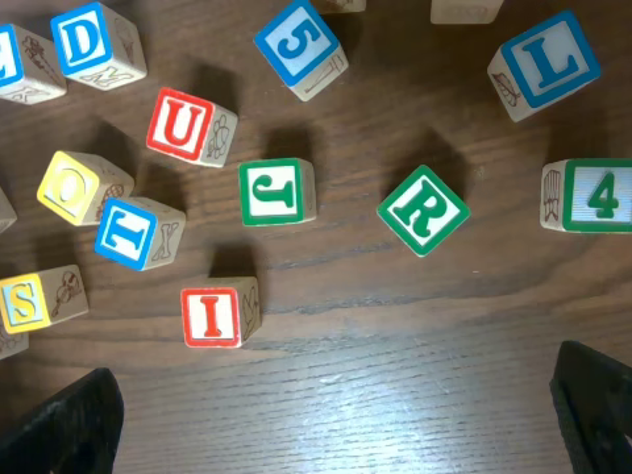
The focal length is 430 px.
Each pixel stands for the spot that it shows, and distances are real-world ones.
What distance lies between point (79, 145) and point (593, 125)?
274 mm

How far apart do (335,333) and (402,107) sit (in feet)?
0.401

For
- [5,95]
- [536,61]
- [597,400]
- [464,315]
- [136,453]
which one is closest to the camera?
[597,400]

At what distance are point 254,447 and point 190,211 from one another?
13.9 centimetres

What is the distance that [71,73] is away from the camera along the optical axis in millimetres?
215

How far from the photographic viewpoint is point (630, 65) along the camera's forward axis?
0.190m

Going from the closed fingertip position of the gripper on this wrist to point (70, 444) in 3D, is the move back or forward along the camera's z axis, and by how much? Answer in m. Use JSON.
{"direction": "back", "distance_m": 0.017}

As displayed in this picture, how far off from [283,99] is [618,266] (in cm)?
18.4

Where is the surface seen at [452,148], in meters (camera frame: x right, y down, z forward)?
(0.067, -0.044, 0.209)

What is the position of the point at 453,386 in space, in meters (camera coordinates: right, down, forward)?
(0.071, 0.077, 0.219)

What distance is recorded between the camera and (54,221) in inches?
10.20

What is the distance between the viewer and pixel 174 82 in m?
0.236

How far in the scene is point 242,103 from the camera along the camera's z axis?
0.751 feet

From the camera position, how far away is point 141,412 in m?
0.258

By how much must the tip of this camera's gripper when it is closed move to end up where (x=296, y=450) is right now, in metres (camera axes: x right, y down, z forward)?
(-0.012, 0.086, 0.144)

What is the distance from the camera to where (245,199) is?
20.1 cm

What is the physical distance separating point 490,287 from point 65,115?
0.257 meters

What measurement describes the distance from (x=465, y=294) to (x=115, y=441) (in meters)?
0.170

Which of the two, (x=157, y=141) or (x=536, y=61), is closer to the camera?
(x=536, y=61)

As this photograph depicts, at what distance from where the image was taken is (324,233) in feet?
0.741

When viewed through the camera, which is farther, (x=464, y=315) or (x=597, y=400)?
(x=464, y=315)

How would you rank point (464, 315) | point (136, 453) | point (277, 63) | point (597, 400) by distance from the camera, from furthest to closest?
point (136, 453), point (464, 315), point (277, 63), point (597, 400)

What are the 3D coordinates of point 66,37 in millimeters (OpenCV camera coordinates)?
(-125, -100, 214)

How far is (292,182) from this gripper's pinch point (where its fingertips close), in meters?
0.118

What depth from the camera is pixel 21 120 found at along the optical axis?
10.16 inches

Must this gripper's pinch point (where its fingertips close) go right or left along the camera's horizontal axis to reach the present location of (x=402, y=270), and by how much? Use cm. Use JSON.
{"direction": "right", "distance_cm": 4.3}

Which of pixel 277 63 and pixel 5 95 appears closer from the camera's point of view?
pixel 277 63
